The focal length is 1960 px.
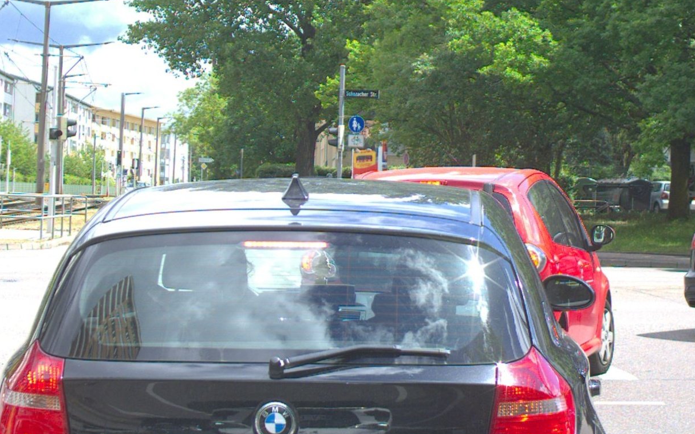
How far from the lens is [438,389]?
15.2ft

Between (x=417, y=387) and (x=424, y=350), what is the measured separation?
1.02ft

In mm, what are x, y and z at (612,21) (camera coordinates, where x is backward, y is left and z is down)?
(-44126, -5963, -4370)

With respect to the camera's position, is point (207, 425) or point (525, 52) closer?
point (207, 425)

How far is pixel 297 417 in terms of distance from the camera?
4.53 meters

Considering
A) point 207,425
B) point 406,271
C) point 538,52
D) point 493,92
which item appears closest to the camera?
point 207,425

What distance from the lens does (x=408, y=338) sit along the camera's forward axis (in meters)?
5.18

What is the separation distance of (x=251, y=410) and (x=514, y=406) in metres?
0.65

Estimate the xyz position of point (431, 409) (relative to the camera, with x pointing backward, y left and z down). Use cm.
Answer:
(-450, -19, 44)

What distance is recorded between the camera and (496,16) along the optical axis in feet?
148

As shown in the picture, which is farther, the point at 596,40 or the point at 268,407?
the point at 596,40

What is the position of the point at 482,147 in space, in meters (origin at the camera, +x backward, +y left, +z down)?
(-51.53, -3.53, -1.81)

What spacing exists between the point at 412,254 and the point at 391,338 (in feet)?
1.31

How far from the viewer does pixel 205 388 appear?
15.1 feet

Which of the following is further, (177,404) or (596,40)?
(596,40)

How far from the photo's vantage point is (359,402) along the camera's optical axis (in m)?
4.48

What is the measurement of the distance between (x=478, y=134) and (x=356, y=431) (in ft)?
156

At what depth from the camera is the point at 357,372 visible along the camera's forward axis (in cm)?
454

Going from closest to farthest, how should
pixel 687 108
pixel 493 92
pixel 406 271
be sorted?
pixel 406 271, pixel 687 108, pixel 493 92

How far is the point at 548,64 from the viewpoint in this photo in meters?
43.9

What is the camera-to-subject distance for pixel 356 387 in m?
4.55

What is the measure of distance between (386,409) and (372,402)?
0.05 meters

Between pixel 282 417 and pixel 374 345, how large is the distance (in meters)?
0.55
